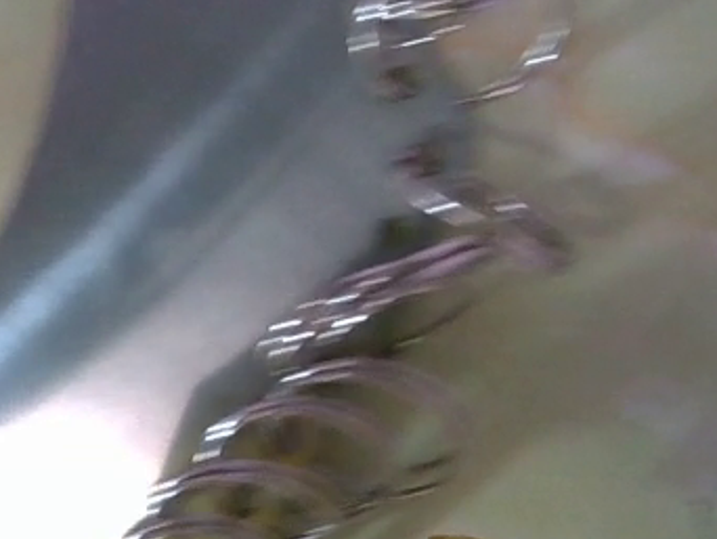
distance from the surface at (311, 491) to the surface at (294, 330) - 0.021 metres
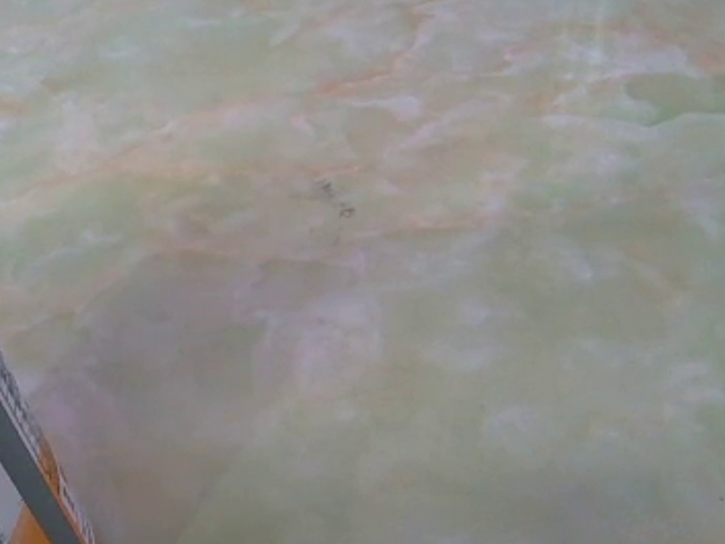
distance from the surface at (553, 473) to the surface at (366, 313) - 0.063 metres
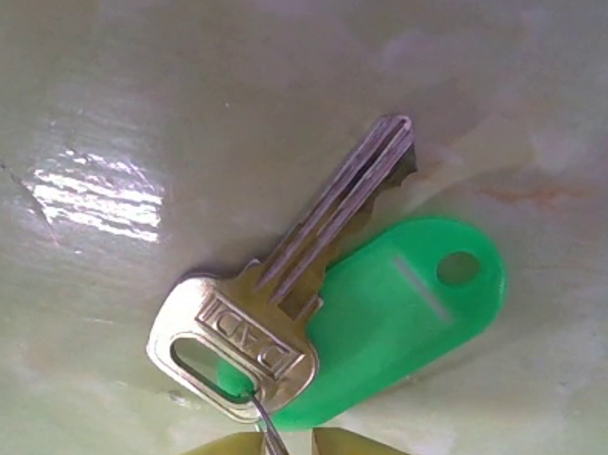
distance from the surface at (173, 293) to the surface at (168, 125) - 0.026 metres
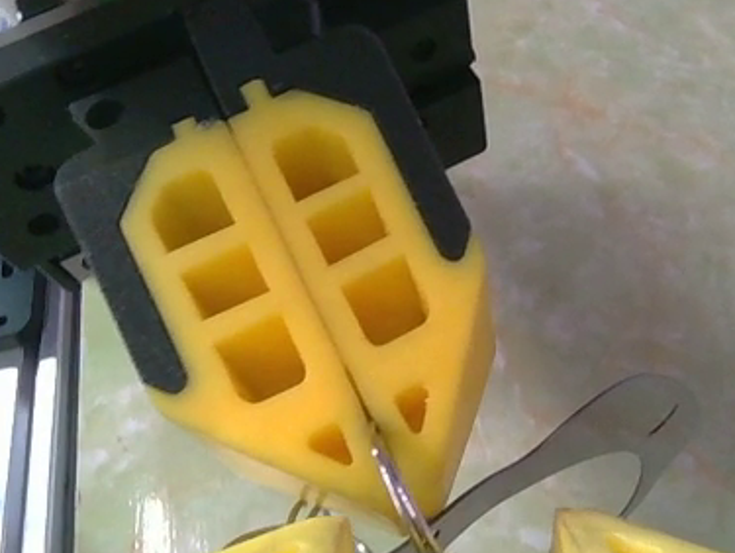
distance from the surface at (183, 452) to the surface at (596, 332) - 0.191 metres
